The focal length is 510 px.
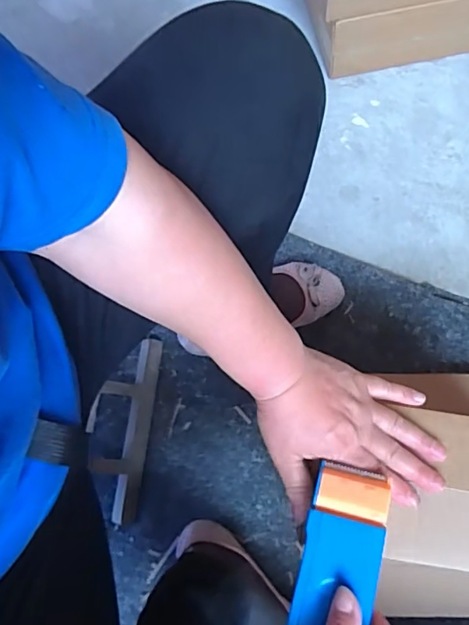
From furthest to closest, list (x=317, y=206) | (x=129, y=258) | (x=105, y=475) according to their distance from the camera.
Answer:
(x=317, y=206)
(x=105, y=475)
(x=129, y=258)

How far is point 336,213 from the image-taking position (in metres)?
0.795

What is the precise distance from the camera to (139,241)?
30.3cm

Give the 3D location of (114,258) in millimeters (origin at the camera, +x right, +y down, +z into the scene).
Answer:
(-68, -33, 316)

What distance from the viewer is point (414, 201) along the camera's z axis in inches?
30.58

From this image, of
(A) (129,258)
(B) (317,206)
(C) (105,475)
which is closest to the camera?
(A) (129,258)

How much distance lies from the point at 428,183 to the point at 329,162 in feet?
0.525

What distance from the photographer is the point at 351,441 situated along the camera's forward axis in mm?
415

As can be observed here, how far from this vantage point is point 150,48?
0.376 meters

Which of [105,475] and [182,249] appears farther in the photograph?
[105,475]

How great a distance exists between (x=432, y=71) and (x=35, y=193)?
30.87 inches

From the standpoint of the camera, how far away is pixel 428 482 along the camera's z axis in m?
0.408

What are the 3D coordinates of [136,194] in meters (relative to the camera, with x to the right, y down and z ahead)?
(-0.051, -0.065, 0.291)

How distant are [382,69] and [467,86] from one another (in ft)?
0.464

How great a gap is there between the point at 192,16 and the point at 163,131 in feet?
0.288

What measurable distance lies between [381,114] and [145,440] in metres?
0.623

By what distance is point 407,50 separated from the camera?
786 mm

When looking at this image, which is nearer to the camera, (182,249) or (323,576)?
(182,249)

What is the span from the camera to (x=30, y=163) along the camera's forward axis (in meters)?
0.252

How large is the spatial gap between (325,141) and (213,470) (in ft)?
1.748

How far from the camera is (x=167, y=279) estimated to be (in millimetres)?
324

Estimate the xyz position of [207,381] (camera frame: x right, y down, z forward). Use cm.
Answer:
(-3.2, 9.7, 73.9)
